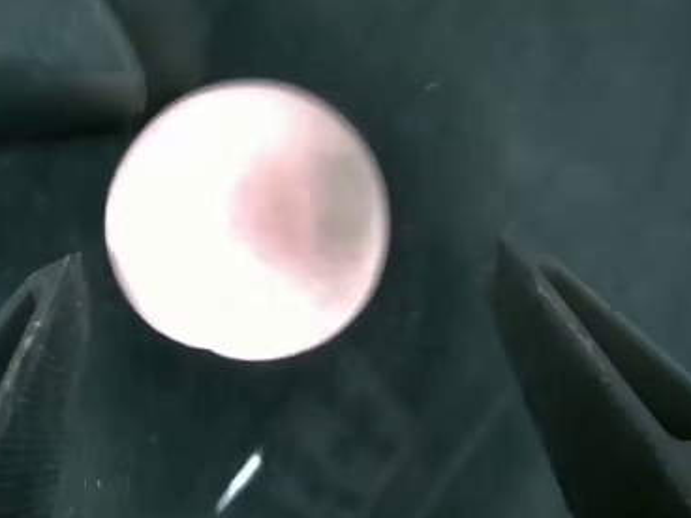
| the table near 626,121 depth | 25.6cm |
| camera range to the pinkish bun near 248,218 | 12.8cm |
| depth order the surface at 387,335 vs the surface at 599,389 - farther | The surface at 387,335 |
| sensor-to-surface at 181,502 distance | 16.3cm |
| the surface at 526,286 depth value | 12.2cm |
| the surface at 4,381/the surface at 295,38 farther from lens | The surface at 295,38 |
